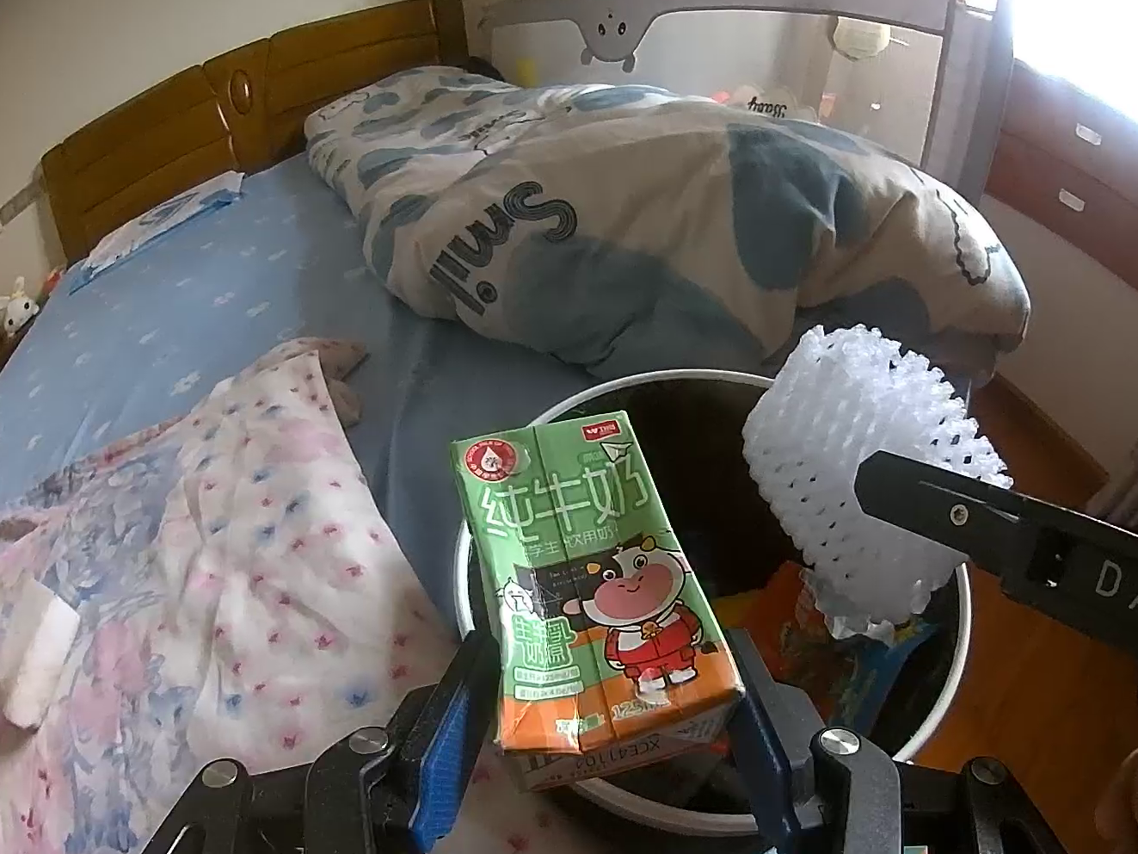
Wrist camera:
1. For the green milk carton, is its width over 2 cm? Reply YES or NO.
YES
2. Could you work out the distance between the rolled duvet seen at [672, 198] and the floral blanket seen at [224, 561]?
35.3 cm
